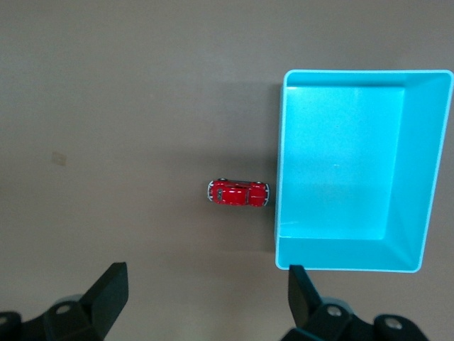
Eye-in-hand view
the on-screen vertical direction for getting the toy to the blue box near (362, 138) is up
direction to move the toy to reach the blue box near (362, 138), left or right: right
